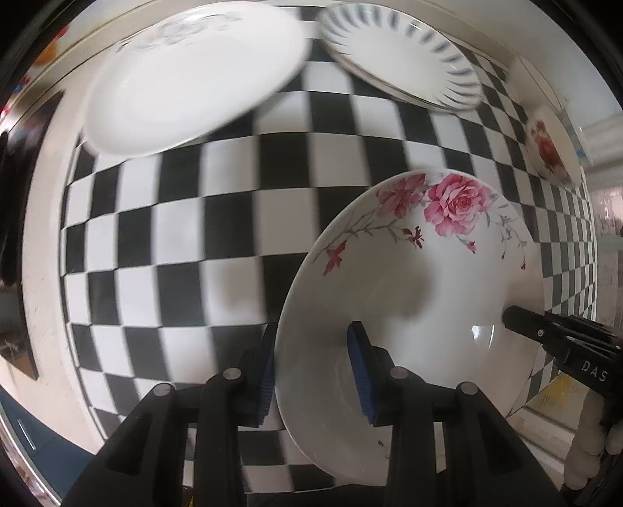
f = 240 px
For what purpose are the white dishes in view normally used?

Serving or holding food

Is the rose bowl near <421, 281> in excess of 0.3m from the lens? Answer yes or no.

no

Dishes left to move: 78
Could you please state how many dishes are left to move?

There are 78 dishes left to move.

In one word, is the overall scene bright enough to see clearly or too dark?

Bright

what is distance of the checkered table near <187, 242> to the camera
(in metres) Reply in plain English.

I'd estimate 0.141m.

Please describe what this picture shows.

The picture shows black gripper jaws at a white dish with pink flowers, with other dishes resting on a black and white checkered surface.

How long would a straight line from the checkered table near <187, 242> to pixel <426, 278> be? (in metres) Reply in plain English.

The distance is about 0.171m.

